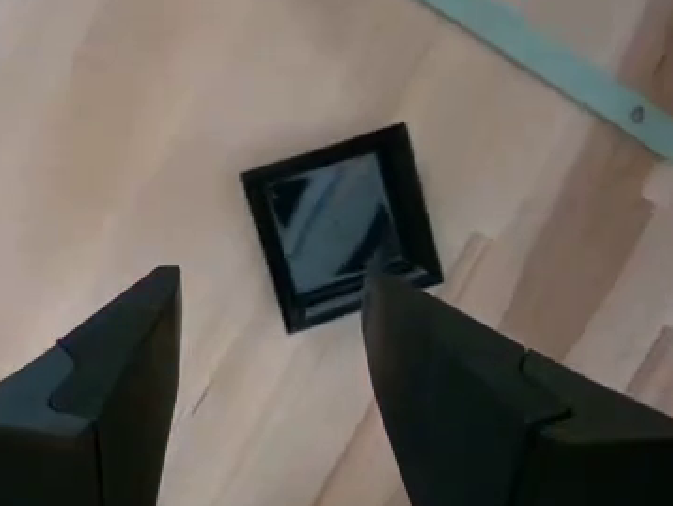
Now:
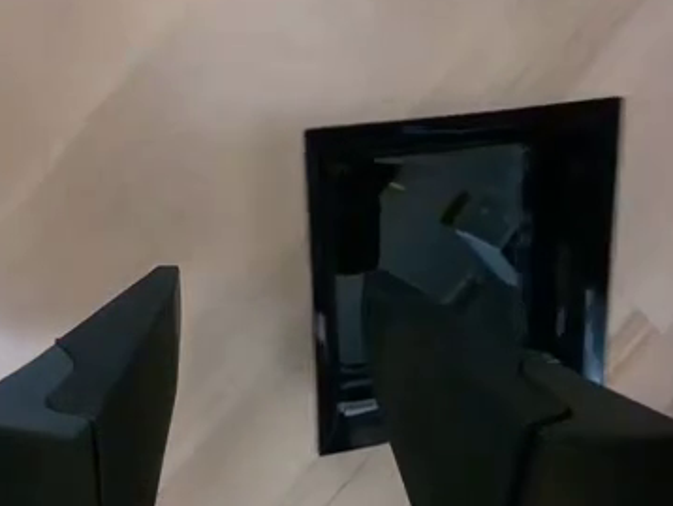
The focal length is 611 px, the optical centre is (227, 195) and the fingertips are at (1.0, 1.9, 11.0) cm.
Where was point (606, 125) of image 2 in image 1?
[408, 134]
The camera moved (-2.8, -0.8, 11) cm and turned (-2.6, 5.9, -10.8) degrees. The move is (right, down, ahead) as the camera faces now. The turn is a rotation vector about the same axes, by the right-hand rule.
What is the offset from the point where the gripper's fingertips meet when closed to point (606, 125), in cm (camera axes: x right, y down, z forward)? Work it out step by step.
Same point in image 1: (408, 134)
Lens distortion: small
Corrected for the turn = (408, 134) rotated by (2.6, -5.9, 10.8) degrees = (353, 136)
Shift in x = 353 - 606 = -253 px
Pixels from centre = 353 - 227 = 126 px
Depth = (focal length × move right - pixels from centre × move ahead) / shift = (611 × (-2.8) - 126 × 11) / (-253) = (-1710.8 - 1386) / (-253) = -3096.8 / (-253) = 12.2 cm
Right of the camera = (x - centre x) × depth / focal length = (606 - 227) × 12.2 / 611 = 7.6 cm
Down from the camera = (y - centre y) × depth / focal length = (125 - 195) × 12.2 / 611 = -1.4 cm
From the fingertips = (right, down, depth) - fingertips = (7.6, -1.4, 12.2) - (1.0, 1.9, 11.0) = (6.6, -3.3, 1.2) cm
Would the fingertips close on that exact spot? no
